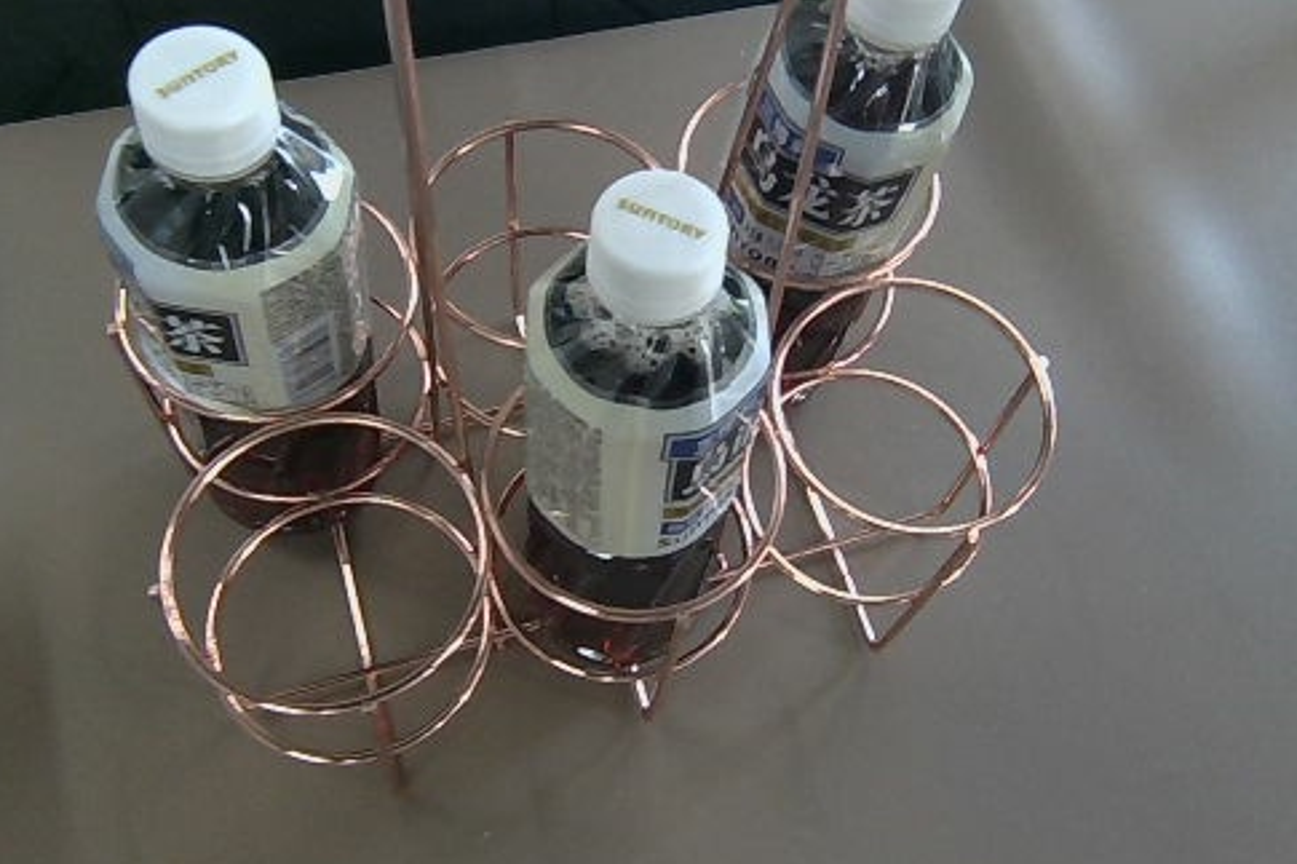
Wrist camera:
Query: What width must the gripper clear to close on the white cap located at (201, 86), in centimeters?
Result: 3.0
